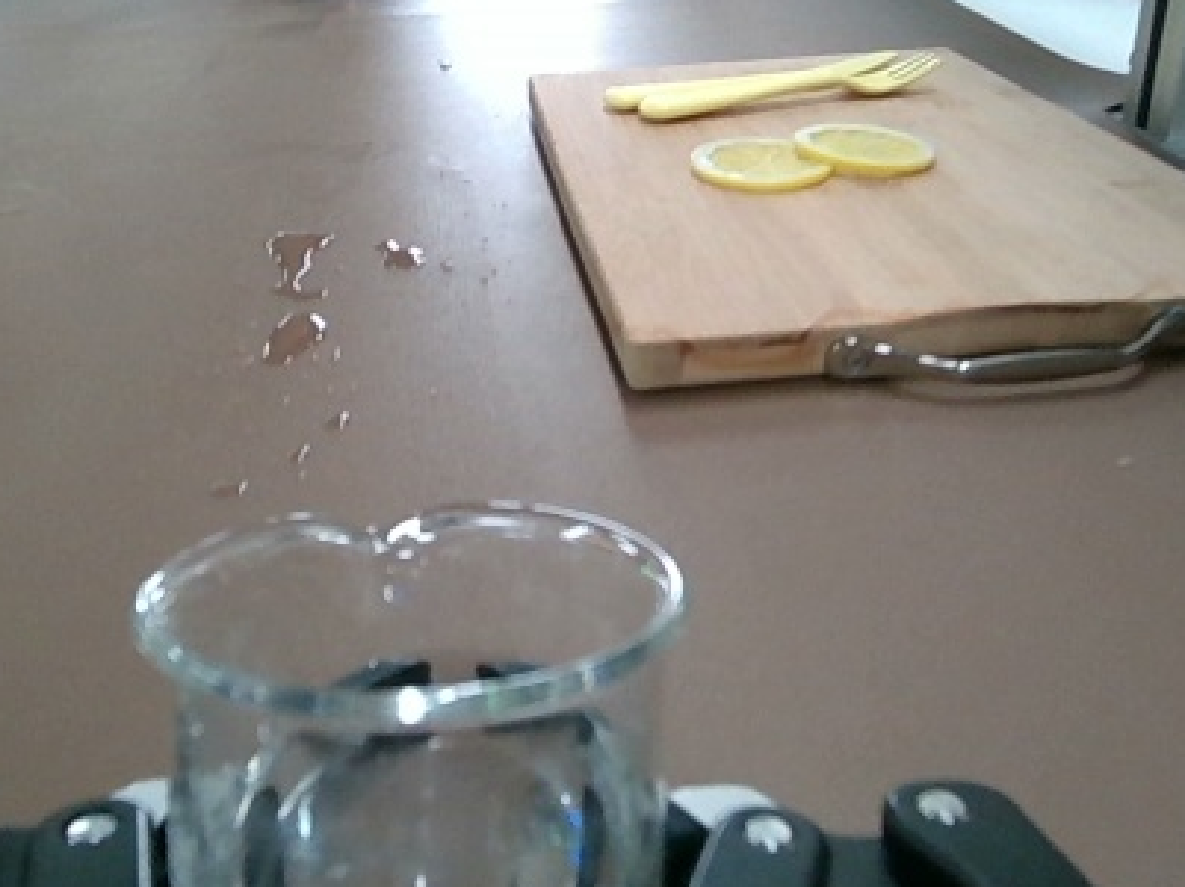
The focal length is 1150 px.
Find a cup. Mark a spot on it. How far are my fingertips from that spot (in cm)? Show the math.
Where the fingertips would meet: at (467, 729), depth ≈ 16.4 cm
Cup: at (421, 802), depth ≈ 11.7 cm
Ahead = object depth − fingertip depth = 11.7 − 16.4 = -4.7 cm
Right of the fingertips ≈ -0.2 cm
Down from the fingertips ≈ -1.0 cm
Distance = √(ahead² + right² + down²) = √((-4.7)² + (-0.2)² + (-1.0)²) = 4.8 cm
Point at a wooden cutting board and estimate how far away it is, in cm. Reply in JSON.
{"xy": [1044, 235], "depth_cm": 39.6}
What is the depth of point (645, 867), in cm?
11.3
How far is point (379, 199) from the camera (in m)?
0.52
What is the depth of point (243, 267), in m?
0.46
